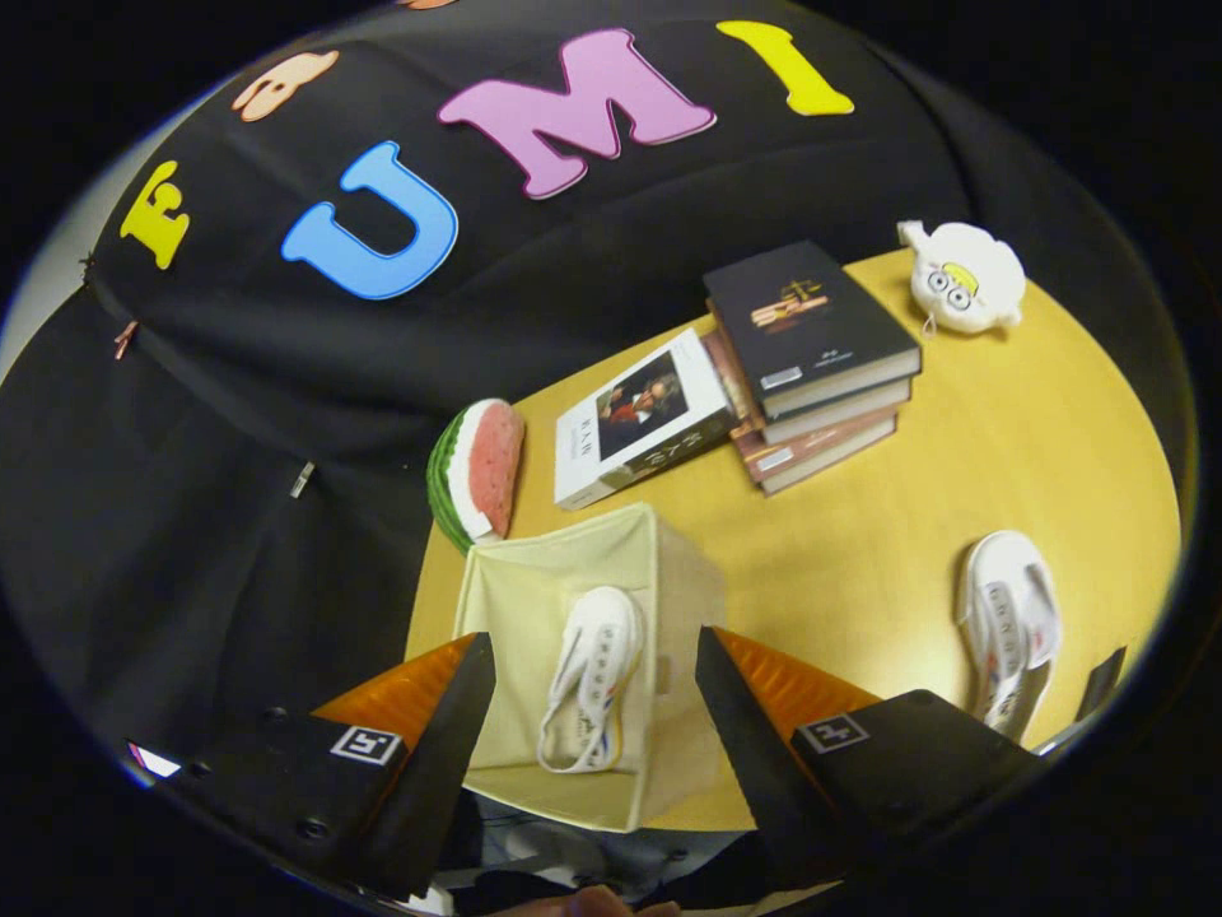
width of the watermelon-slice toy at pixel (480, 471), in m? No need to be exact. 0.13 m
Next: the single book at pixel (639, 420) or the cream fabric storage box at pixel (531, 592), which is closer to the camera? the cream fabric storage box
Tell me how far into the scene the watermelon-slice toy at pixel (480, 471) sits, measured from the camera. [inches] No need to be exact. 22 in
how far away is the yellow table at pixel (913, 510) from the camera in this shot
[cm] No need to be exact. 31 cm
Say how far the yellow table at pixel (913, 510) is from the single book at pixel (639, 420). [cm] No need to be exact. 32 cm
